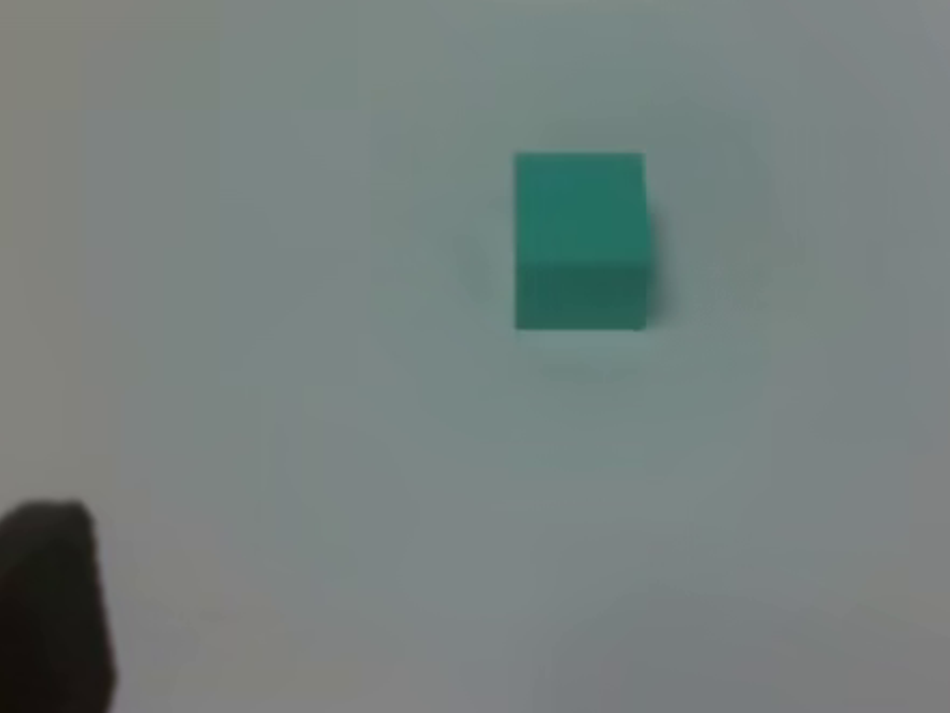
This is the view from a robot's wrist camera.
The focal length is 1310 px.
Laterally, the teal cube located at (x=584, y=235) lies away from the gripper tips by 1.2 inches right.
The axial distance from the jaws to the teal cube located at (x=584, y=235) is 10.0 inches.
